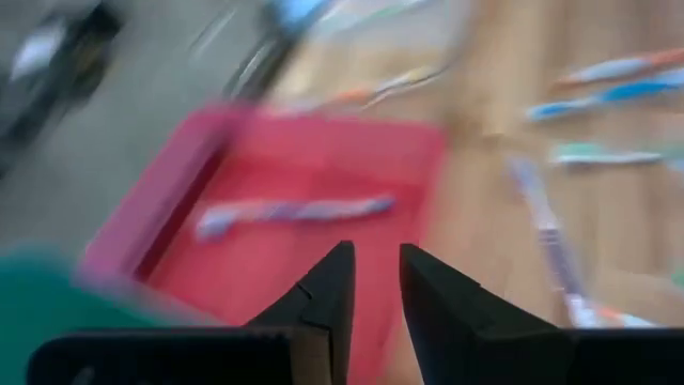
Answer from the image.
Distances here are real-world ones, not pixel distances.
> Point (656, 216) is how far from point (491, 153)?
Best guess: 12.6 cm.
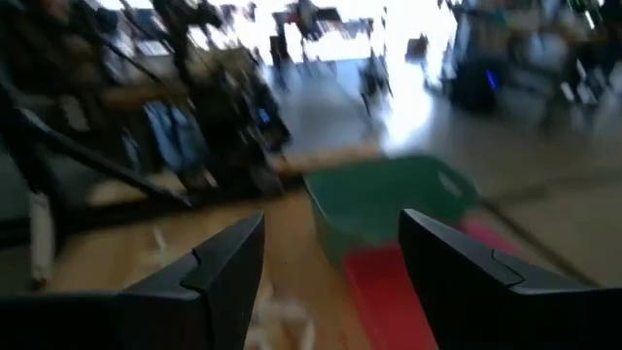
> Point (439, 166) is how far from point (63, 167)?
Best guess: 73.7 cm.
